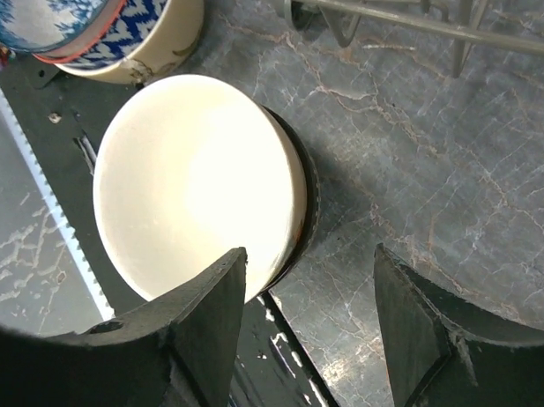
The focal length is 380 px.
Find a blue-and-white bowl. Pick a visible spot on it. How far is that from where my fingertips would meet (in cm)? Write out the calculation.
Where the fingertips would meet: at (309, 255), depth ~ 15.0 cm
Blue-and-white bowl: at (119, 34), depth ~ 20.9 cm
Forward = object depth - fingertip depth = 20.9 - 15.0 = 5.9 cm
Right of the fingertips ~ -10.6 cm
Down from the fingertips ~ -11.5 cm
Distance = sqrt(forward**2 + right**2 + down**2) = sqrt(5.9**2 + (-10.6)**2 + (-11.5)**2) = 16.7 cm
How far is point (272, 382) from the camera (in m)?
0.257
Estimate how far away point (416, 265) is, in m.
0.234
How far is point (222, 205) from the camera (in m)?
0.221
